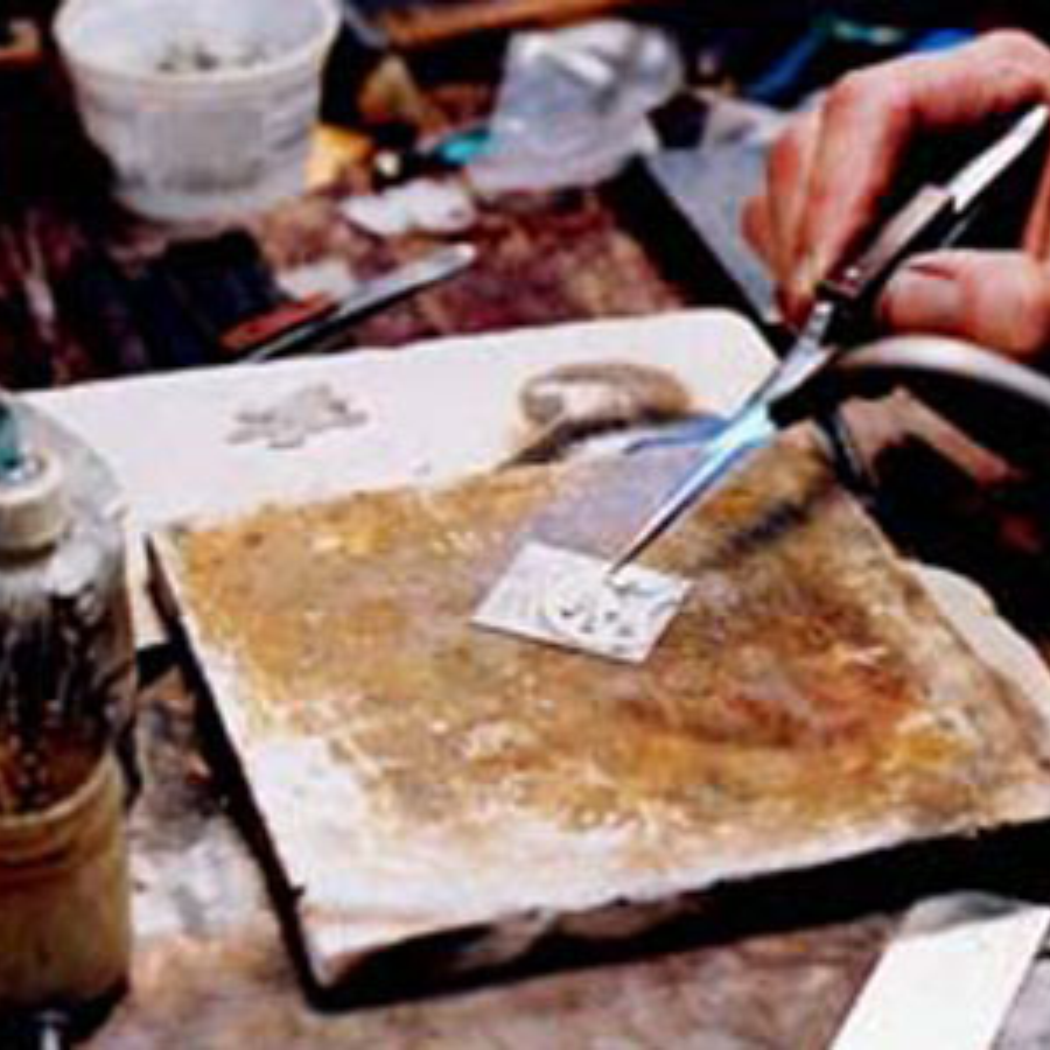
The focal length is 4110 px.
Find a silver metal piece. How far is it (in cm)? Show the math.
Position in the image: (582, 603)
Opposite edges: (488, 593), (673, 614)
Size in pixels = √((673 − 488)² + (614 − 593)²) = 186 px
True size ≈ 4.7 cm
Depth = focal length × true size / size in pixels = 4110 × 4.7 / 186 = 103.9 cm
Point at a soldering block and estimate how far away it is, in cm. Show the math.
Position in the image: (582, 743)
Opposite edges: (211, 701), (1044, 722)
Size in pixels = √((1044 − 211)² + (722 − 701)²) = 833 px
True size ≈ 20.2 cm
Depth = focal length × true size / size in pixels = 4110 × 20.2 / 833 = 99.7 cm
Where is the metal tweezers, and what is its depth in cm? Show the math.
Position in the image: (834, 306)
Opposite edges: (610, 575), (1034, 106)
Size in pixels = √((1034 − 610)² + (575 − 106)²) = 632 px
True size ≈ 16.6 cm
Depth = focal length × true size / size in pixels = 4110 × 16.6 / 632 = 108.0 cm
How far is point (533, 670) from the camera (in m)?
1.007
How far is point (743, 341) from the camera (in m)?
1.170
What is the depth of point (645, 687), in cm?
100.6
